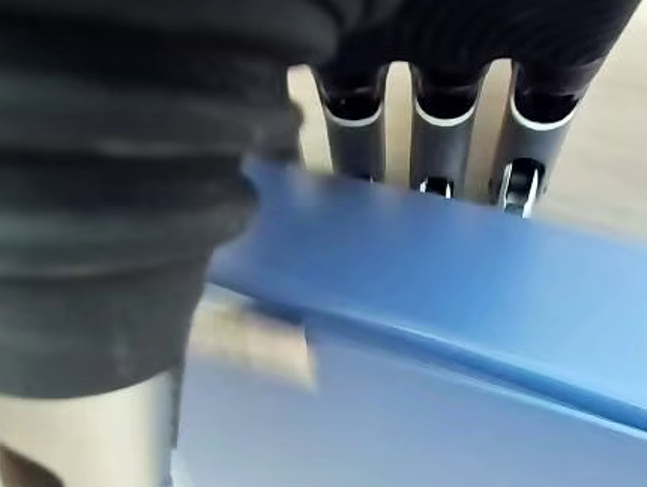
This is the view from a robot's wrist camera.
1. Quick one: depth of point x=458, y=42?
I'd say 3.9in.
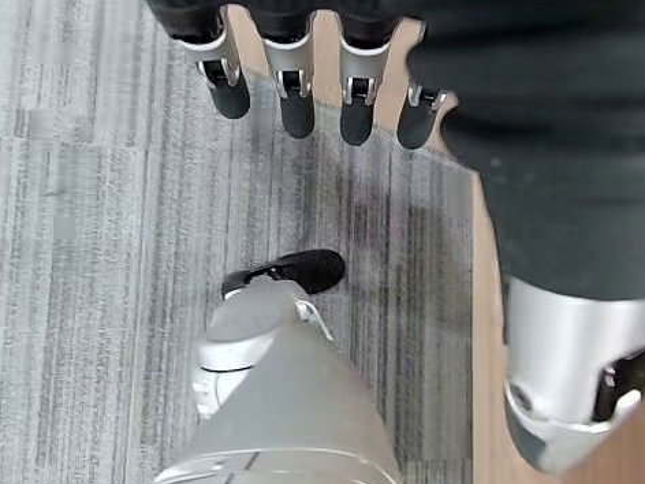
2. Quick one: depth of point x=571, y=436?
I'd say 3.1in.
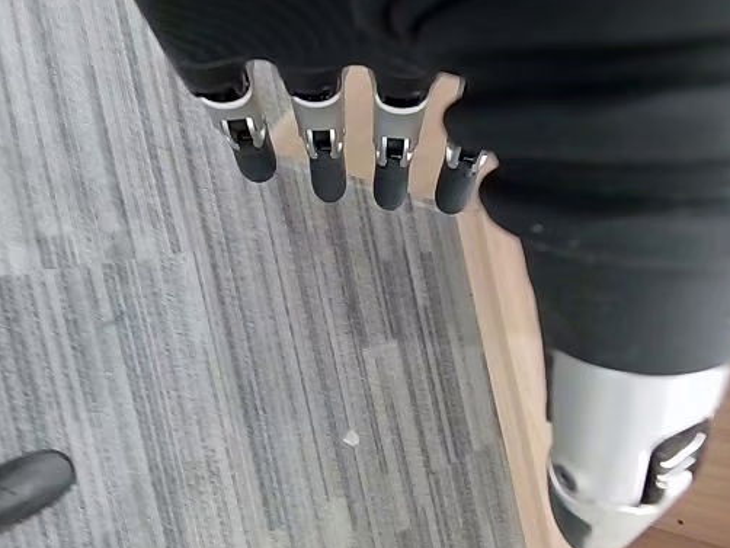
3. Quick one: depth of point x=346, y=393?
I'd say 28.3in.
